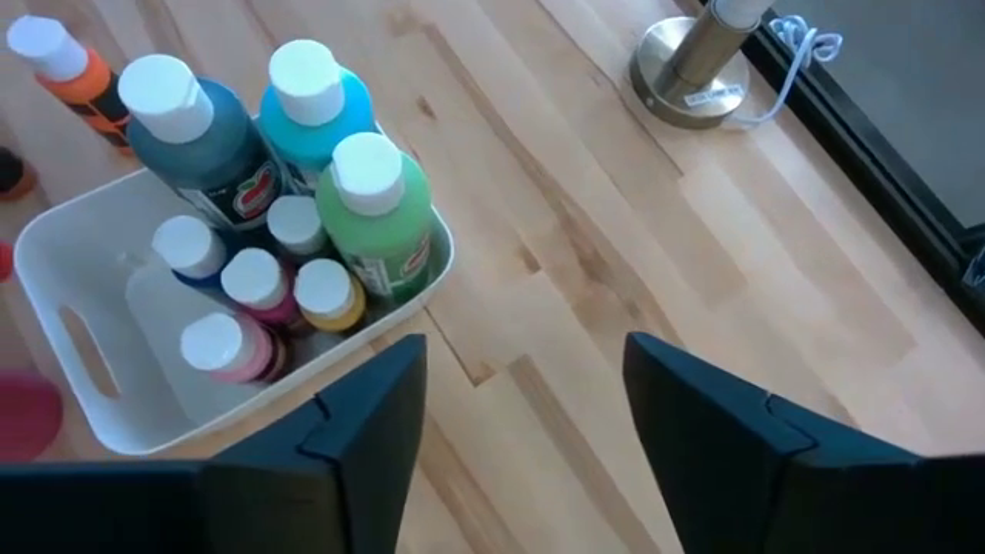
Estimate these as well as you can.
[request] What lateral offset separates the blue bottle at (x=316, y=105) from the gripper's fingertips?
[reply] For the blue bottle at (x=316, y=105): 3.2 in to the left.
[request] What is the remaining forward travel for the fingers to reach the blue bottle at (x=316, y=105)?
[reply] 4.7 in forward.
[request] In this picture, the orange bottle at (x=73, y=71) is left of the gripper or right?
[reply] I'd say left.
[request] how much do i slide the jaws over and up or down so they're lined up on the white cap at (x=162, y=94)
[reply] Go 5.4 in to the left and 2.1 in up.
[request] How far forward must the end effector still travel before its fingertips come level with the orange bottle at (x=73, y=71)?
[reply] 7.9 in.
